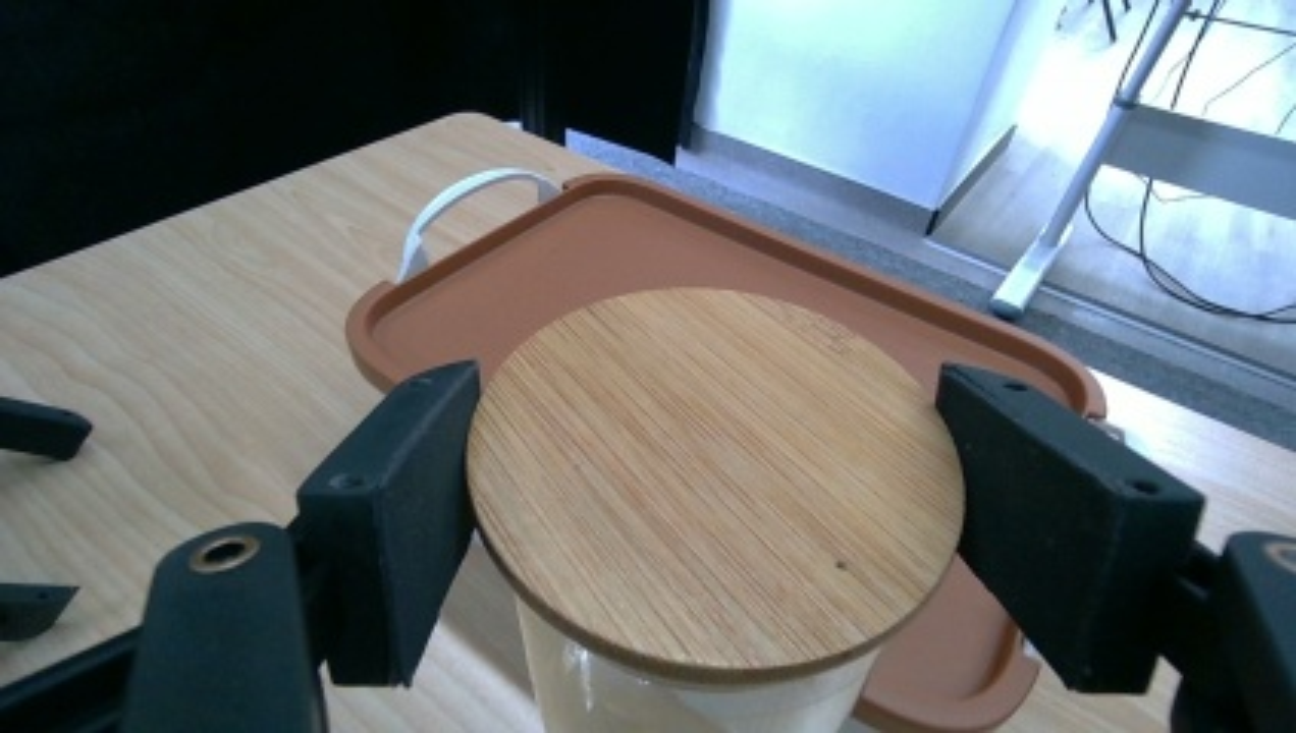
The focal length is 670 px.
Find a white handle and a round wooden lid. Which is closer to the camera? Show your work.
White handle: pixel (505, 175), depth ≈ 30.4 cm
Round wooden lid: pixel (716, 481), depth ≈ 7.4 cm
Compare the depths: 7.4 < 30.4
Closer: round wooden lid
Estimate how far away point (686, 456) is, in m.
0.077
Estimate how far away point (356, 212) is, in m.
0.490
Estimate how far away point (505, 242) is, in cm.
30.9
